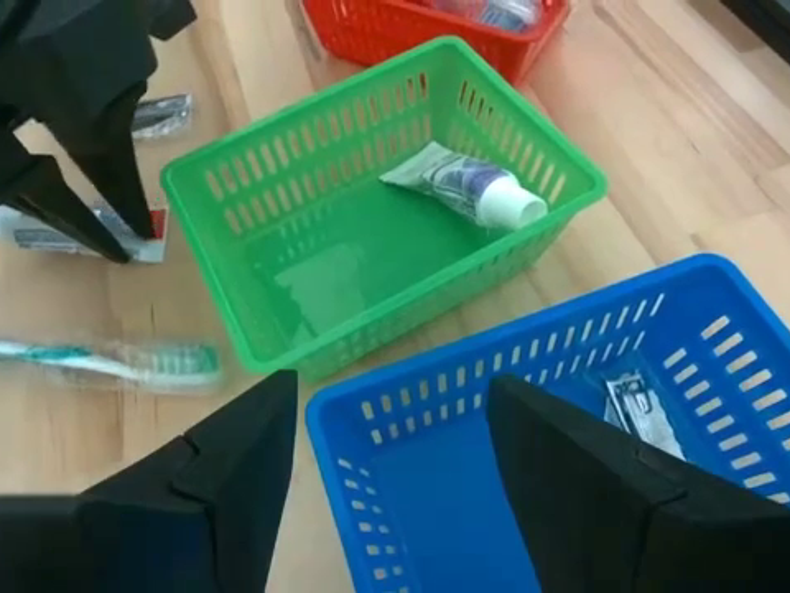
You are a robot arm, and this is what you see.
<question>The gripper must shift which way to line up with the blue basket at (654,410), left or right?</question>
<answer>right</answer>
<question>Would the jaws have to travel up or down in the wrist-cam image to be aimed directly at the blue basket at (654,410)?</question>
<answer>down</answer>
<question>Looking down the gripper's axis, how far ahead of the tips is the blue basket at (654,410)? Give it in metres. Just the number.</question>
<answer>0.078</answer>
